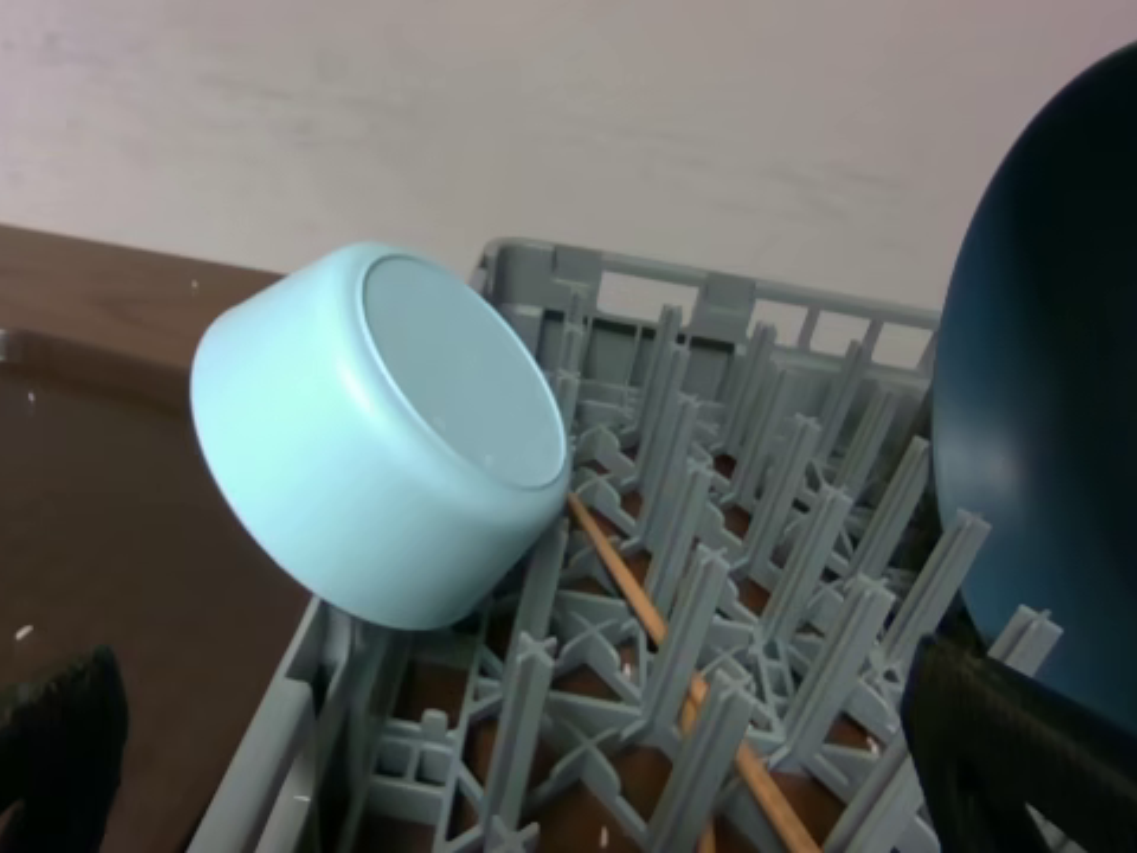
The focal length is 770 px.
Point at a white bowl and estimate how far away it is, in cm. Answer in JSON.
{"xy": [370, 399], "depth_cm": 18.2}
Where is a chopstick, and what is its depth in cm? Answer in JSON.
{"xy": [775, 806], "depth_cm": 23.6}
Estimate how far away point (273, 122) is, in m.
0.56
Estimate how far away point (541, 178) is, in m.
0.56
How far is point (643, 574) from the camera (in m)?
0.36
